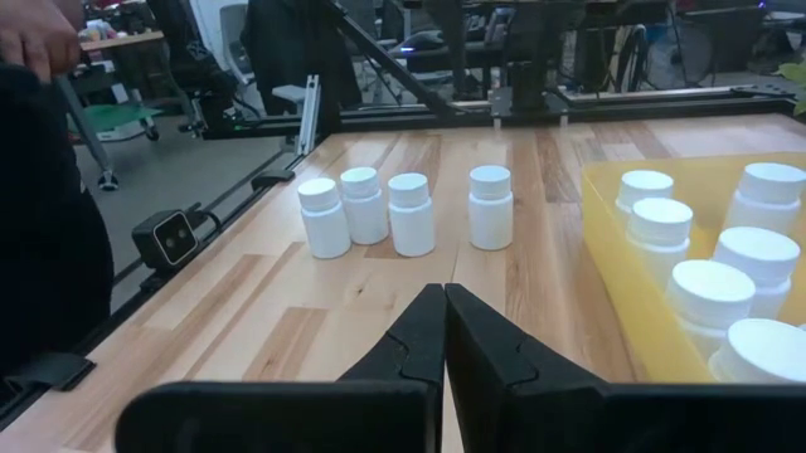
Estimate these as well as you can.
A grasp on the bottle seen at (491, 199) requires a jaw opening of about 3.9 centimeters.
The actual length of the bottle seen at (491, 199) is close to 7.7 centimeters.
